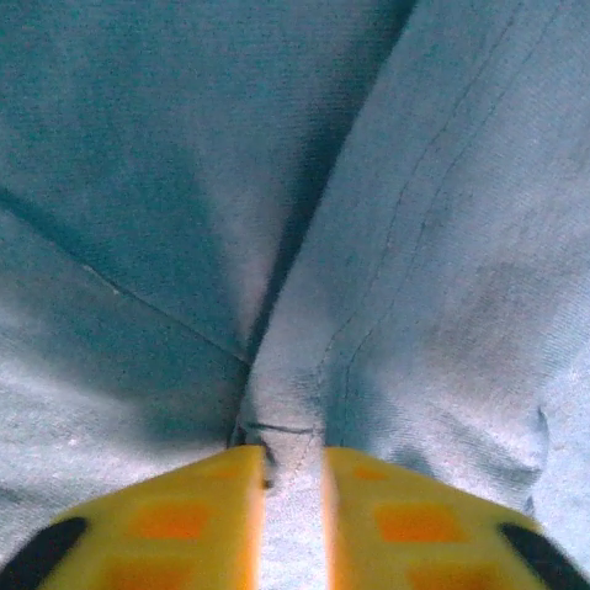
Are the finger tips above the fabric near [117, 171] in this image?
No
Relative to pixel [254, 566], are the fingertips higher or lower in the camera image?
Higher
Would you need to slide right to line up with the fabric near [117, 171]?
No
